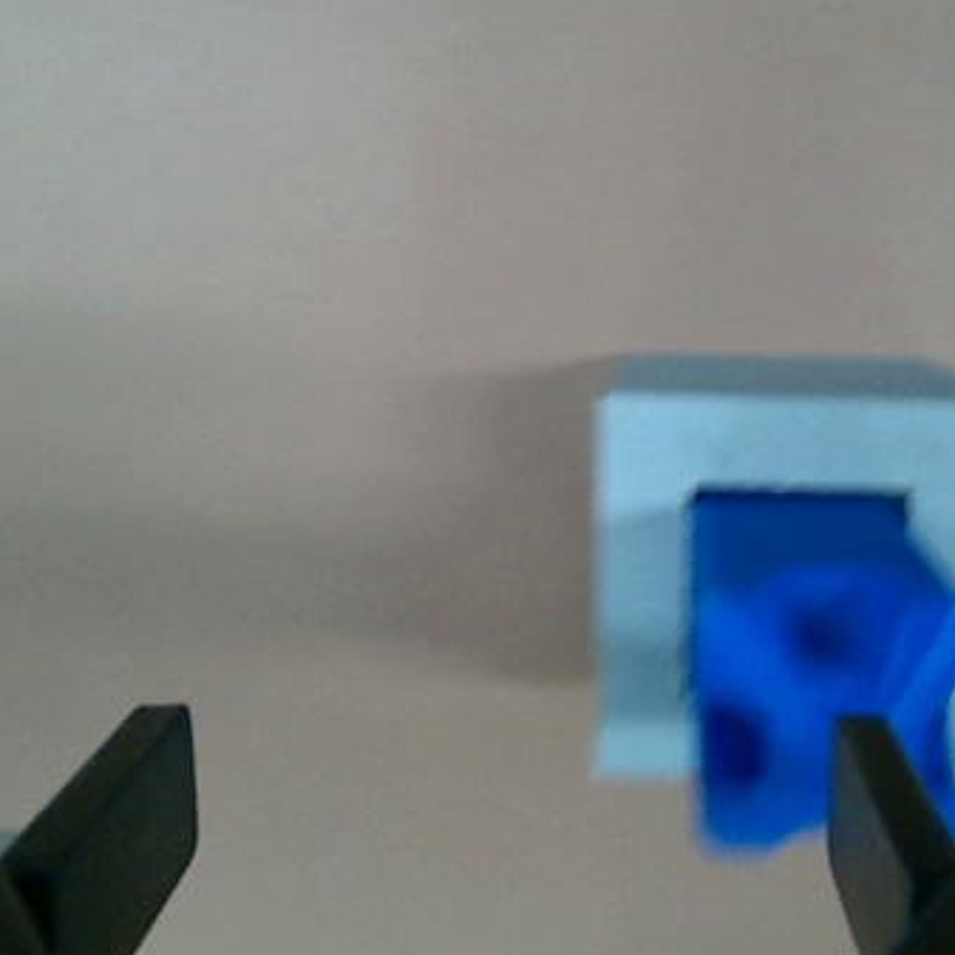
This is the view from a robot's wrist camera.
Operator: The block seen at <800, 432>: lateral and vertical shift needed to align the TCP? Answer in metres. Reply in plain English.
Robot: Approximately 0.054 m to the right and 0.020 m up.
Operator: Robot self-check: advance 0.06 m in gripper direction; still short of the block seen at <800, 432>? Yes or no?
Robot: Yes
